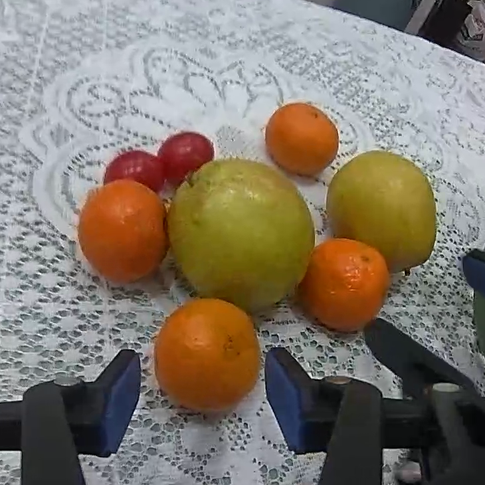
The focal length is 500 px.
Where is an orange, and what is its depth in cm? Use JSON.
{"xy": [206, 355], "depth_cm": 18.0}
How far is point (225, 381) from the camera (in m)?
0.182
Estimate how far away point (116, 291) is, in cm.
22.6
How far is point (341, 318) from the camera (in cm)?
23.0
